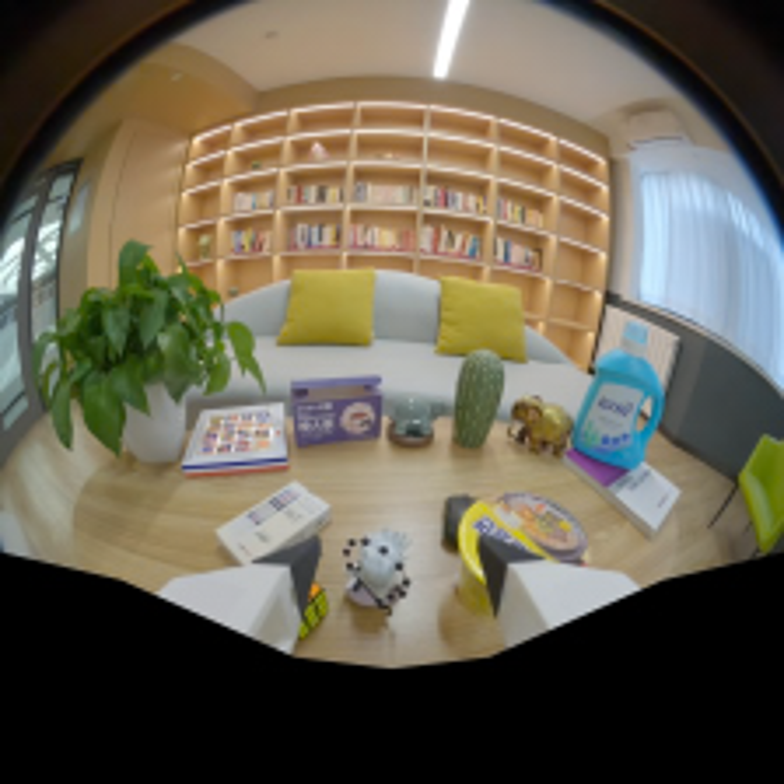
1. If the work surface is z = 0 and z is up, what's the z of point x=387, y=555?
9.6 cm.
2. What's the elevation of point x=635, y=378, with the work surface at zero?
20.2 cm.
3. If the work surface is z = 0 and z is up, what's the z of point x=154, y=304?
28.5 cm.
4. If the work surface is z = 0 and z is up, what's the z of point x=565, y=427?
7.3 cm.
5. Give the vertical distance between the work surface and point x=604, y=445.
5.9 cm.
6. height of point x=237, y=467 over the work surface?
1.7 cm.
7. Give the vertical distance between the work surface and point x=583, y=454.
2.0 cm.
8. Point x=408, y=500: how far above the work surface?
0.0 cm.
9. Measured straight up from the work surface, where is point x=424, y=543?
0.0 cm.
